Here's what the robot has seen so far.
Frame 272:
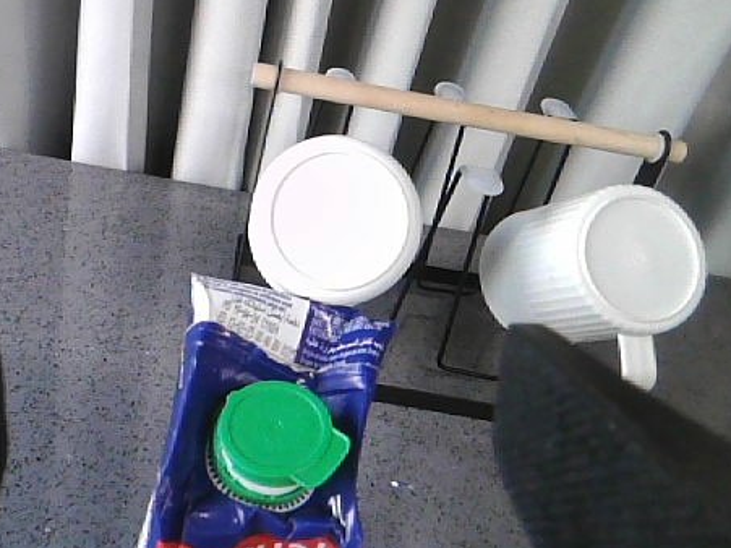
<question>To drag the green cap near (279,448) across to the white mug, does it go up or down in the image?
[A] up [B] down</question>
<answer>A</answer>
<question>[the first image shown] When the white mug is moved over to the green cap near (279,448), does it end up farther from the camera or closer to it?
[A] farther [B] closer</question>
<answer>B</answer>
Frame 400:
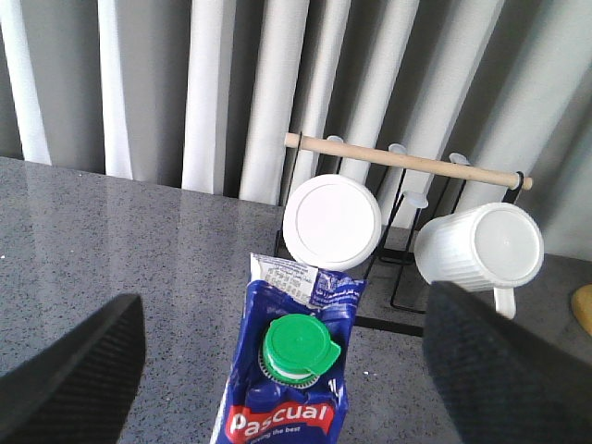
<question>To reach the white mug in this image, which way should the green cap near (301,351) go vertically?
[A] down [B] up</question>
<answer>B</answer>
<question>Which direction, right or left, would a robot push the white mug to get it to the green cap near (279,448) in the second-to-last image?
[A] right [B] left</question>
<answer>B</answer>
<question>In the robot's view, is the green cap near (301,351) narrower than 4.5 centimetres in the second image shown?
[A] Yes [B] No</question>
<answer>A</answer>
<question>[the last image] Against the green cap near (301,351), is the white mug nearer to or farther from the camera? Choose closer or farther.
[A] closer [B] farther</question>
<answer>B</answer>
